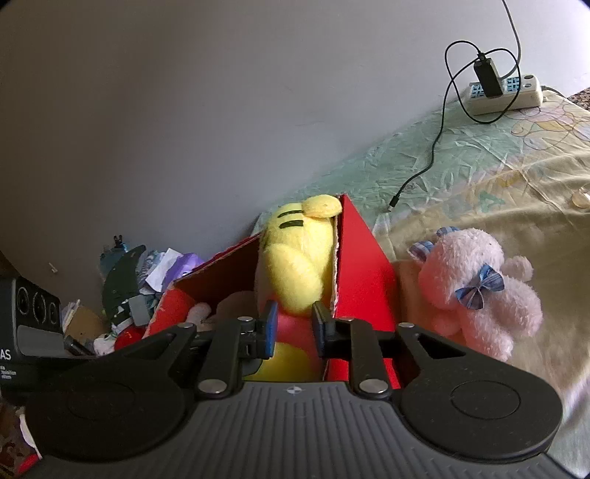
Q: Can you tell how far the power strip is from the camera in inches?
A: I'd estimate 12.7 inches.
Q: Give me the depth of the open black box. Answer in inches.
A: I can't find the open black box in this picture.
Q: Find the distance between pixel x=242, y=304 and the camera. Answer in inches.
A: Pixel x=242, y=304 sits about 10.1 inches away.
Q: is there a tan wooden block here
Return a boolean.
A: False
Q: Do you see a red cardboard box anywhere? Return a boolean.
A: True
